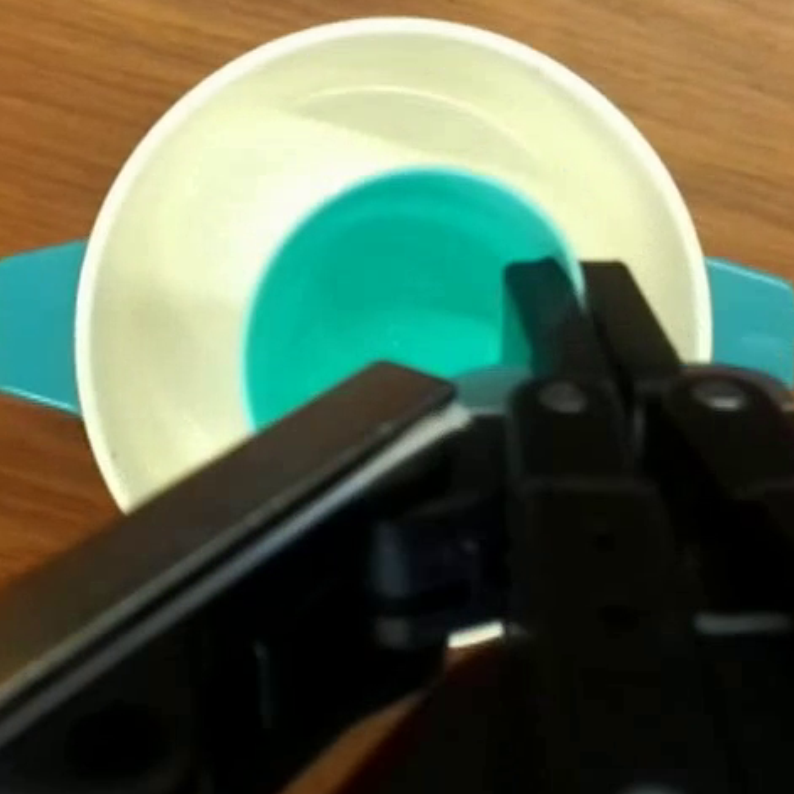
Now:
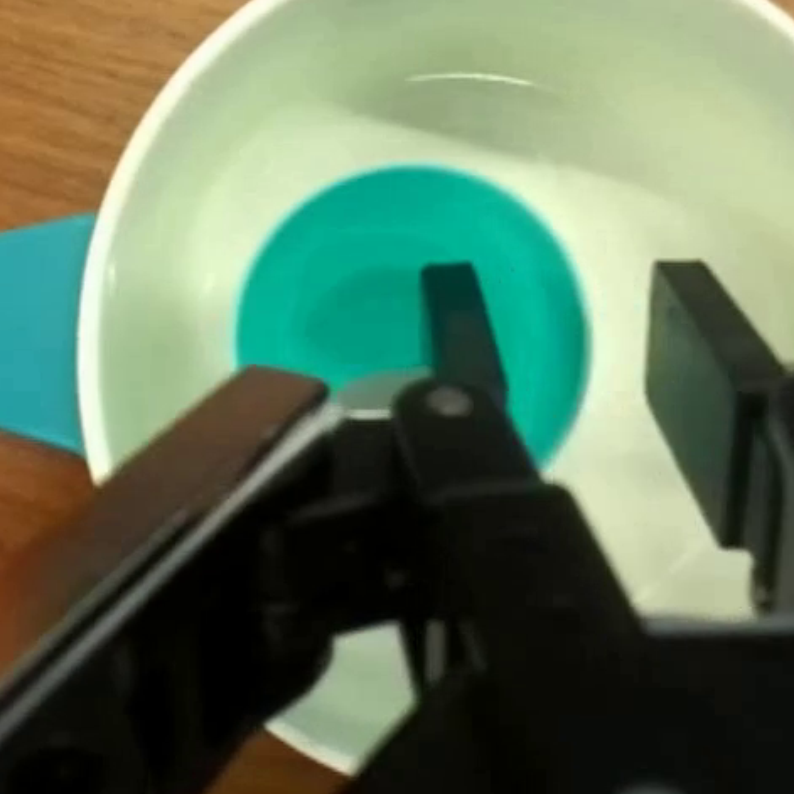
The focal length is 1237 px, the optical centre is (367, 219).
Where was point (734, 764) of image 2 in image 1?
on the gripper
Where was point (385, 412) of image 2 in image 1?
on the gripper
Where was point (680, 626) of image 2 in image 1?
on the gripper
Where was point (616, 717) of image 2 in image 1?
on the gripper
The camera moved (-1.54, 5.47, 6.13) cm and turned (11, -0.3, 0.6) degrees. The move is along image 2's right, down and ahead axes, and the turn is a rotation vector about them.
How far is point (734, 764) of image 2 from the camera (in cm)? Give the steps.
Same point in image 1: it moves with the camera, so can't triangulate
Depth by eye ≈ 7.4 cm
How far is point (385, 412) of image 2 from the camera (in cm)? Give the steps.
Same point in image 1: it moves with the camera, so can't triangulate
Depth by eye ≈ 12.5 cm
